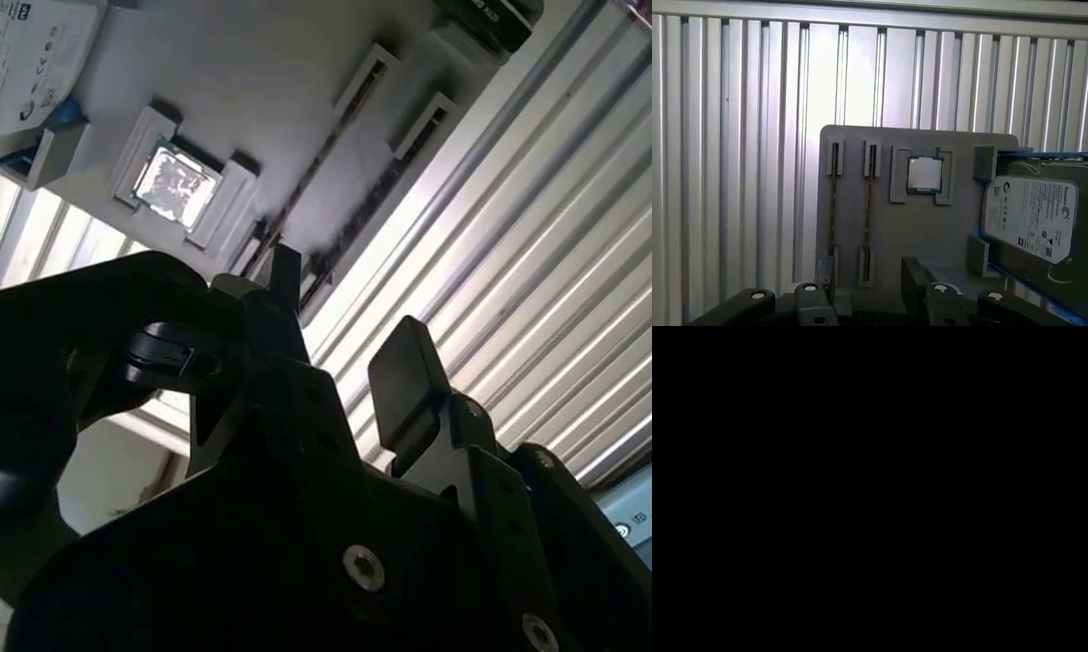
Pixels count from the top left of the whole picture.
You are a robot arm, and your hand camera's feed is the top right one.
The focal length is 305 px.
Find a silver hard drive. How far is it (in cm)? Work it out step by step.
Pixel: (1035, 220)
Opposite edges: (1036, 159), (1036, 287)
Span in the image = 287 - 159 = 128 px
True span ≈ 9.9 cm
Distance = focal length × true span / span in the image = 305 × 9.9 / 128 = 23.6 cm
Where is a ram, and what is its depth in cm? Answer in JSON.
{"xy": [866, 220], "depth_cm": 31.0}
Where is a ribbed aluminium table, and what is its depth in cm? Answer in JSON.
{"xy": [700, 152], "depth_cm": 31.0}
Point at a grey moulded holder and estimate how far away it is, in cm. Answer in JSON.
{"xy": [907, 235], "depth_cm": 31.6}
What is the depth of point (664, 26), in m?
0.30
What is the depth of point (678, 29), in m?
0.30
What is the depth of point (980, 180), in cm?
31.3
